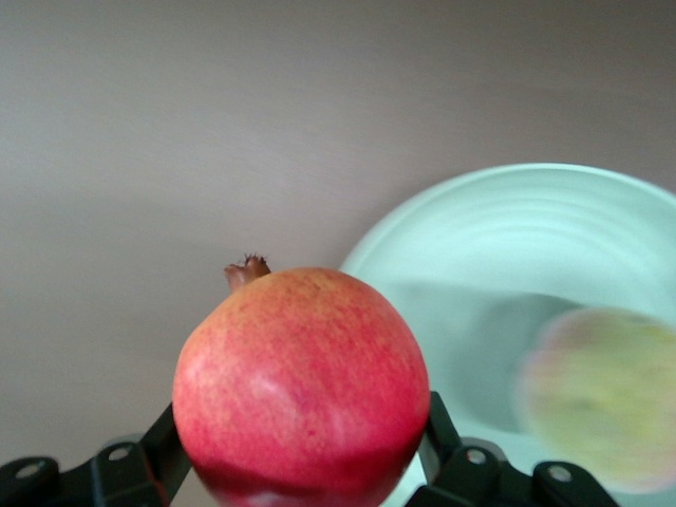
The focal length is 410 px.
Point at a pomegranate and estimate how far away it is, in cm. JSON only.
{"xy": [301, 385], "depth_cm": 10.6}
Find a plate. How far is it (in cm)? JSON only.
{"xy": [503, 248], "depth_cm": 23.3}
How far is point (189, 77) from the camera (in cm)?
26.6
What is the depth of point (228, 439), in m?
0.11
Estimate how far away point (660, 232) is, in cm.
21.2
